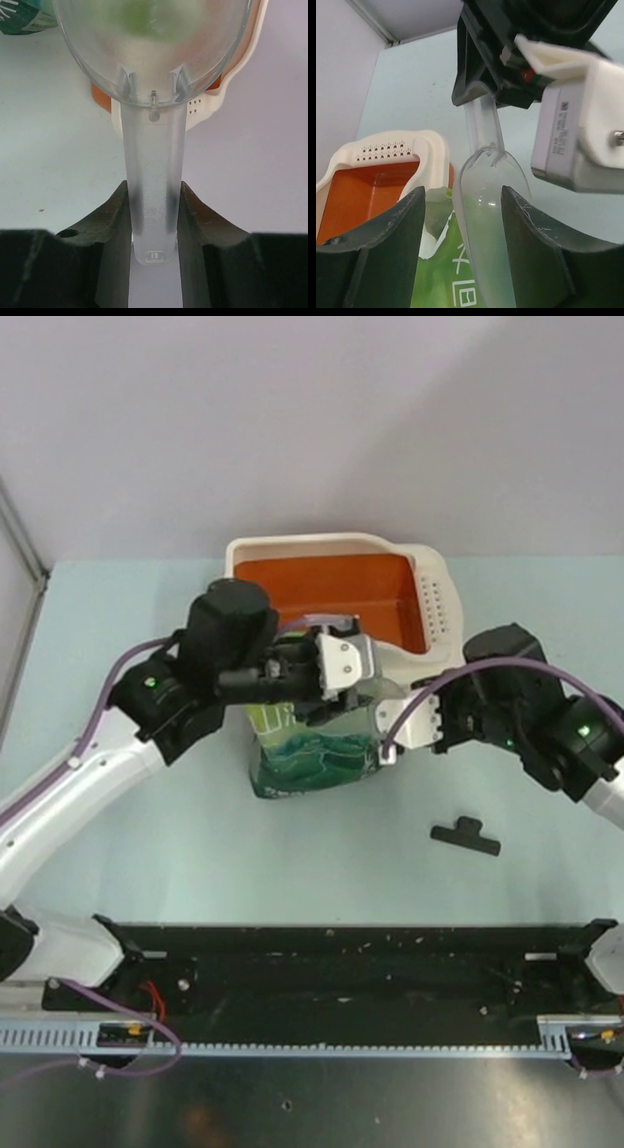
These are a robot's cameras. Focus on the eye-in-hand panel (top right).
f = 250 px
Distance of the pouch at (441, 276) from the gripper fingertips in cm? Looks like 14.0 cm.
